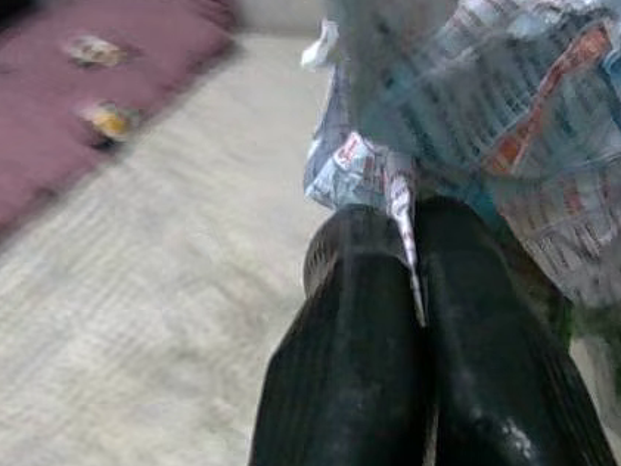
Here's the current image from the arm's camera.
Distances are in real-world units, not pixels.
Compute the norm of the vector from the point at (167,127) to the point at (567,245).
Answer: about 0.958 m
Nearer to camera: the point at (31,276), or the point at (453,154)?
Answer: the point at (453,154)
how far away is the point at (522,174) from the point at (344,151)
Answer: about 0.033 m
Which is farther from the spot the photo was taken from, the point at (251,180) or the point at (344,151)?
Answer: the point at (251,180)
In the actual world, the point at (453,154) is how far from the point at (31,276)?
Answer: about 0.734 m
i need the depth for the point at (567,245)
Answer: about 0.113 m
